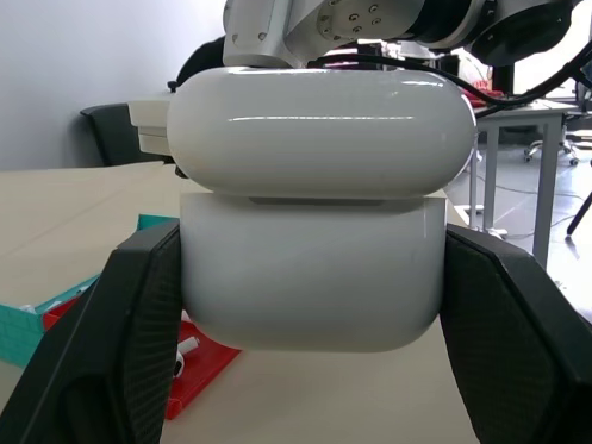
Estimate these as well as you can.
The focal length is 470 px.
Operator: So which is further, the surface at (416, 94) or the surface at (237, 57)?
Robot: The surface at (237, 57).
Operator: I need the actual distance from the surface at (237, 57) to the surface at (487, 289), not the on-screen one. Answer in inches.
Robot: Approximately 9.5 inches.
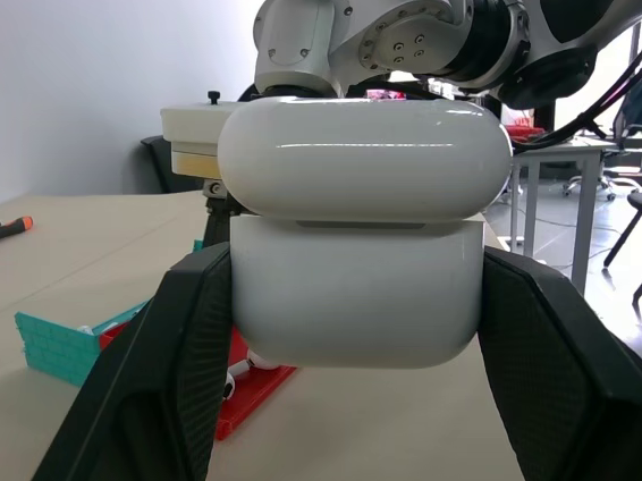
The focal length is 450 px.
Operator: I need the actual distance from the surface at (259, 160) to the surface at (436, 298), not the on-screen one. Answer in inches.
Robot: Approximately 1.6 inches.
